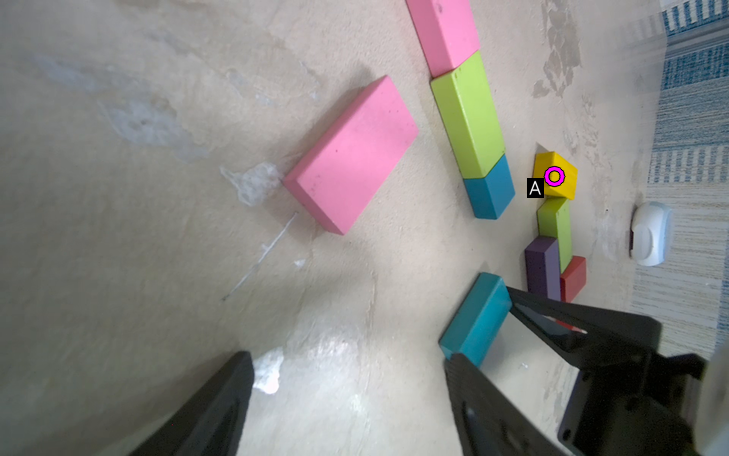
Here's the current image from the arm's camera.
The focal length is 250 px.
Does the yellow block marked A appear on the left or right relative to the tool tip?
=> right
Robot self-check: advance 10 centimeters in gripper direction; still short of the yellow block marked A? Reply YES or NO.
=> YES
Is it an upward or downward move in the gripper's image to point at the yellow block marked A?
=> up
